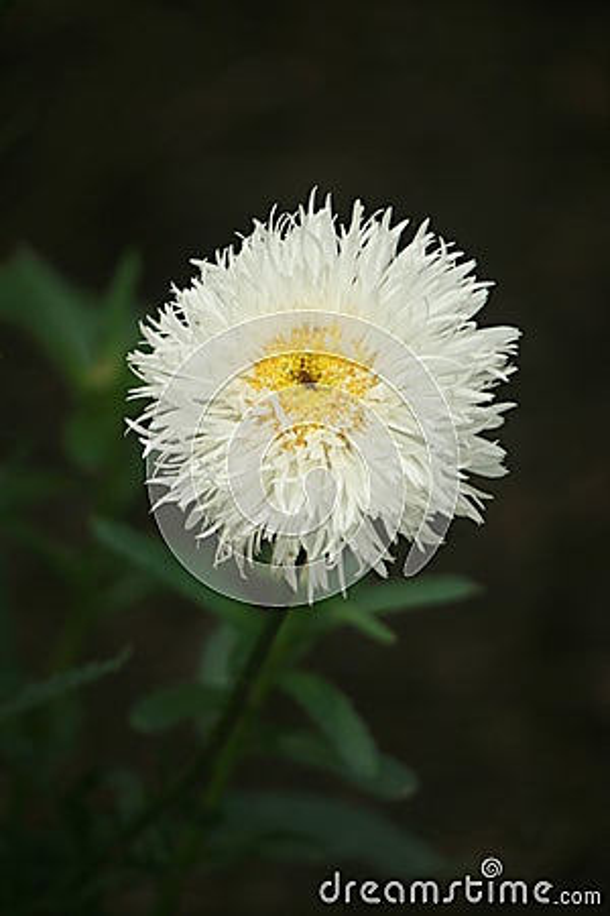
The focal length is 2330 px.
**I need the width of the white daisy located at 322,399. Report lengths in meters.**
0.076 m, roughly.

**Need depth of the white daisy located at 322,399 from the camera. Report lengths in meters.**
About 0.430 m from the camera.

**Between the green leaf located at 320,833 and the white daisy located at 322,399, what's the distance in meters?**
approx 0.182 m

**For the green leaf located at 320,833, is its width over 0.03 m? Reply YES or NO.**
NO

